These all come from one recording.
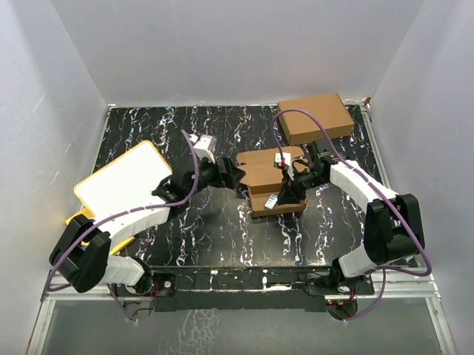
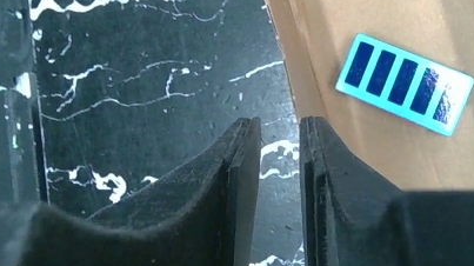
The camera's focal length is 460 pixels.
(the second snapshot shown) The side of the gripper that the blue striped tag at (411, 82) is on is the right.
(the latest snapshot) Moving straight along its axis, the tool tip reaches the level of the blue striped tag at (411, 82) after 5 centimeters.
